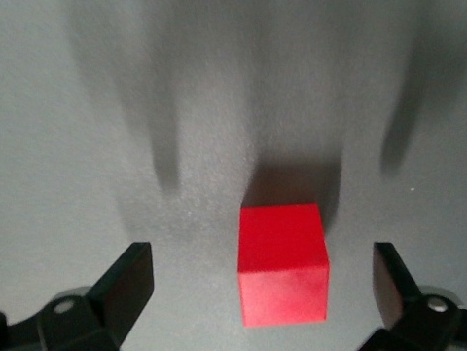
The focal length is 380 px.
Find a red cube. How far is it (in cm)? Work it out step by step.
Pixel: (282, 251)
Edges: (280, 206), (287, 322)
Span in the image = √((287 − 280)² + (322 − 206)²) = 116 px
Actual span ≈ 4.5 cm
Depth = focal length × actual span / span in the image = 380 × 4.5 / 116 = 14.7 cm
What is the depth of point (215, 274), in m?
0.181
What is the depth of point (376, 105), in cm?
14.2
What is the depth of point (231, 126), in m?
0.143
